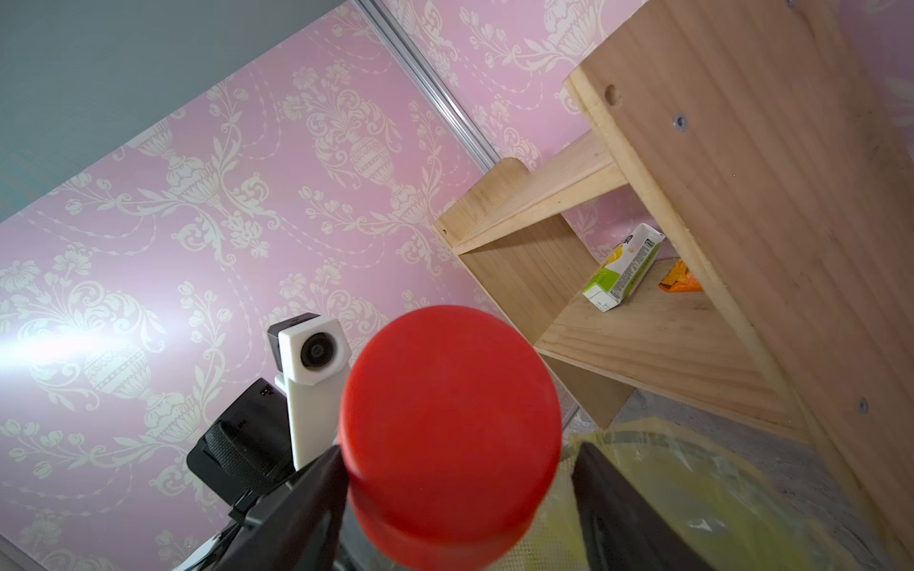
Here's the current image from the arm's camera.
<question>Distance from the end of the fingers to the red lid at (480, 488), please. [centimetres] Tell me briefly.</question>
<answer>1.7 cm, roughly.</answer>
